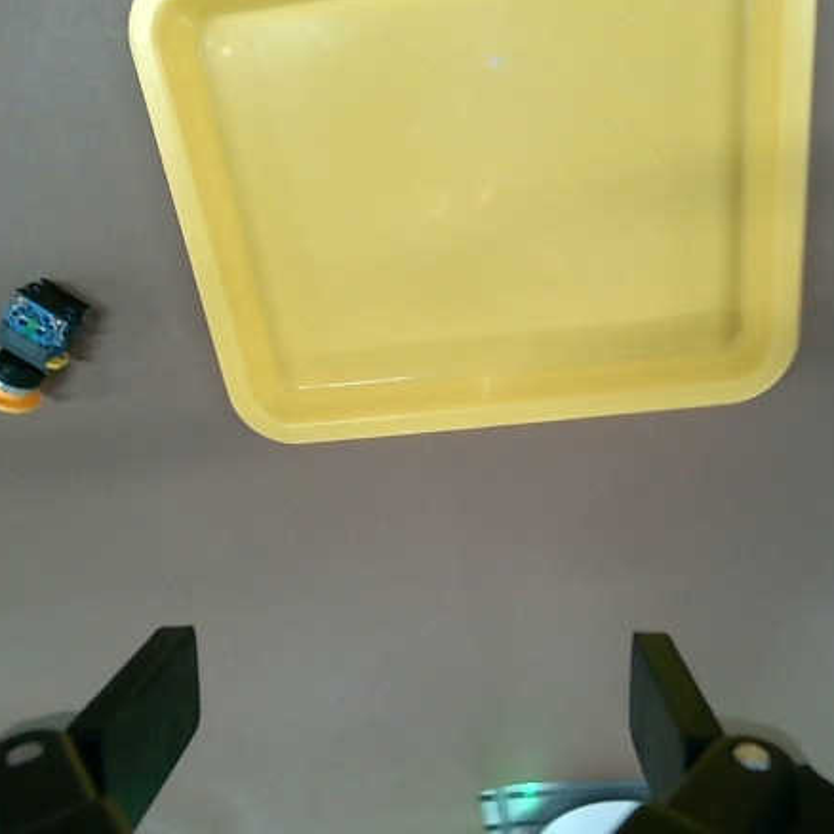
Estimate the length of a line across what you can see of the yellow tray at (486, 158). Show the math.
Actual size: about 33.3 cm
Edge pixels: (173, 199), (807, 142)
Size in pixels = sqrt((807 - 173)^2 + (199 - 142)^2) = 637 px
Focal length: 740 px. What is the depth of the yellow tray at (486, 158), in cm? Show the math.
Depth = focal length * actual size / size in pixels = 740 * 33.3 / 637 = 38.7 cm
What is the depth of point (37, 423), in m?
0.490
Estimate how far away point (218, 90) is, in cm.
39.8
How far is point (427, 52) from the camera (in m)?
0.385
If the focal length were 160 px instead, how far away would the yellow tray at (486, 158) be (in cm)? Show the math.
Depth = focal length * actual size / size in pixels = 160 * 33.3 / 637 = 8.4 cm
